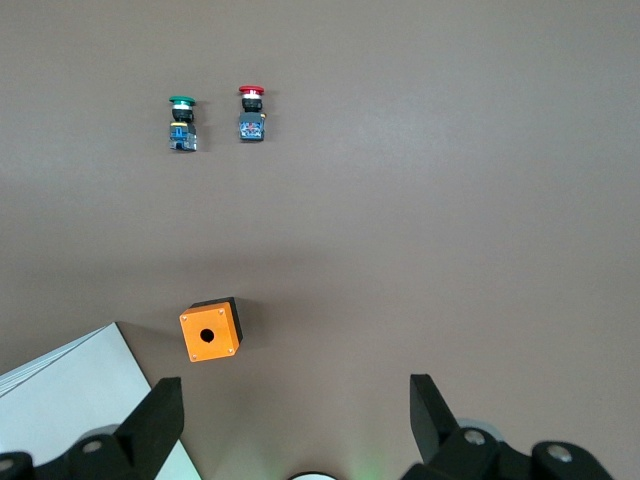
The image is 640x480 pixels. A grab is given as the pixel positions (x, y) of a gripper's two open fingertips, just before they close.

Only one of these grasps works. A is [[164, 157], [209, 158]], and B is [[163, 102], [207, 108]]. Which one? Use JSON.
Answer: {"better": "B", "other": "slips"}

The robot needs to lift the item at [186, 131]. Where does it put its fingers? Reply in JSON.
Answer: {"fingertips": [[165, 107], [206, 142]]}

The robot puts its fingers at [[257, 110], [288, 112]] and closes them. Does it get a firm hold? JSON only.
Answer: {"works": false, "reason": "finger_hits_object"}

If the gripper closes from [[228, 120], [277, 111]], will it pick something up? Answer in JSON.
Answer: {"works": true}

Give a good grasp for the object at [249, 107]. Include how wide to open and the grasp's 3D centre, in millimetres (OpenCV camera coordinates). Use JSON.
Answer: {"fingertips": [[235, 114], [271, 114]], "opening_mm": 56, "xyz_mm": [-107, -197, 599]}

